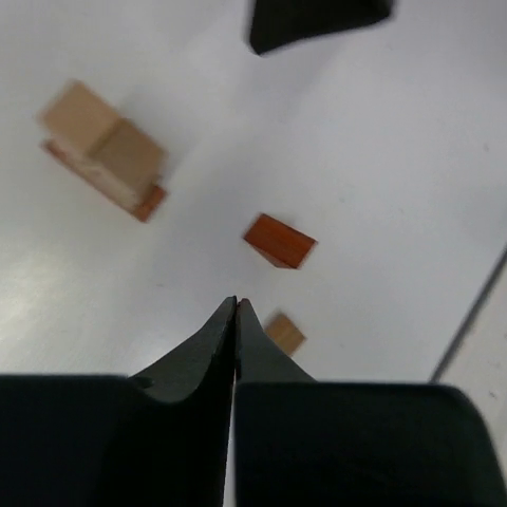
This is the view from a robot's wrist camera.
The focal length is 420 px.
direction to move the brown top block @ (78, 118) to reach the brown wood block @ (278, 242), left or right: right
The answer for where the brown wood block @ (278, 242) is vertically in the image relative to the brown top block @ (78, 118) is down.
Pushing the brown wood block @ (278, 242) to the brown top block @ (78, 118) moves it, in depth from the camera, closer
